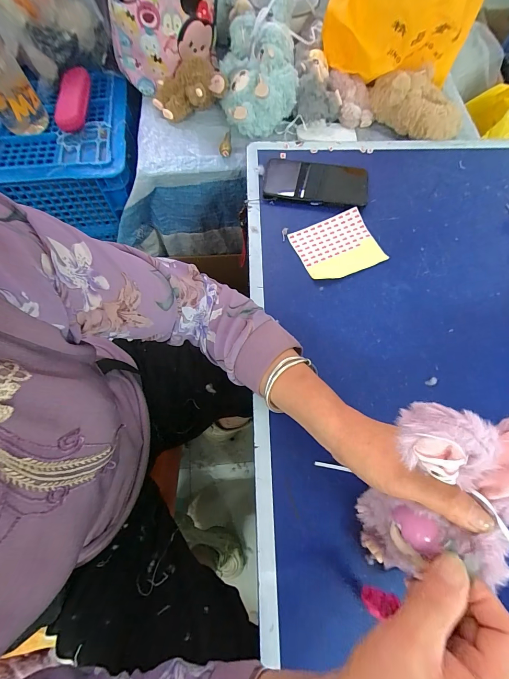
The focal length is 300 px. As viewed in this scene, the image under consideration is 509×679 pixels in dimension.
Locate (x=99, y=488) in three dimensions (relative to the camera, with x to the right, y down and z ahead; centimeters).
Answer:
(-16.7, 15.9, 32.4)

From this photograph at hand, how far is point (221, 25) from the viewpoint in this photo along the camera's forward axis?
1.866 feet

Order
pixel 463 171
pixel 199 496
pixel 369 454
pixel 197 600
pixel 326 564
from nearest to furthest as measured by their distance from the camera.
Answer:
pixel 369 454 → pixel 326 564 → pixel 197 600 → pixel 463 171 → pixel 199 496

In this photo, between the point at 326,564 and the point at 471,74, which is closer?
the point at 326,564

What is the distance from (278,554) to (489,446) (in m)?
0.246

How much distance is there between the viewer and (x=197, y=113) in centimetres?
57.1

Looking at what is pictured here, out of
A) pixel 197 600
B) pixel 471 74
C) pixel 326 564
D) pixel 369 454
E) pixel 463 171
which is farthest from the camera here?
pixel 471 74

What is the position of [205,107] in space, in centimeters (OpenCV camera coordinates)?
(-9.1, -43.4, 56.6)

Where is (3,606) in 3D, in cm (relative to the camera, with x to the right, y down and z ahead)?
(-18.1, 19.3, 21.8)

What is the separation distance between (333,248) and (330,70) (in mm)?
383

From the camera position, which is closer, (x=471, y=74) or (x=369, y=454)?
(x=369, y=454)

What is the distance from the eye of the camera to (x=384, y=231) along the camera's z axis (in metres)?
0.474

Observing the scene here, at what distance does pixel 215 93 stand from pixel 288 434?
597 millimetres

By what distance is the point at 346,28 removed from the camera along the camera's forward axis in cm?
50.7

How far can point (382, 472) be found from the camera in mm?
238

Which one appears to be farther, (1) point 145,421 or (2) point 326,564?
(1) point 145,421

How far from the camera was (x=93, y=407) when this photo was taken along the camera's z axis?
0.287m

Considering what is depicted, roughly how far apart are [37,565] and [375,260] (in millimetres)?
509

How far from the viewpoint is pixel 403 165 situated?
51.6cm

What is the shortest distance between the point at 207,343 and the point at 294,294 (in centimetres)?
14.6

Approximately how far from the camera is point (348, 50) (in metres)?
0.532

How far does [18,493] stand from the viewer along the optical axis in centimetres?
22.5

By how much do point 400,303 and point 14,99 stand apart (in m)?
0.699
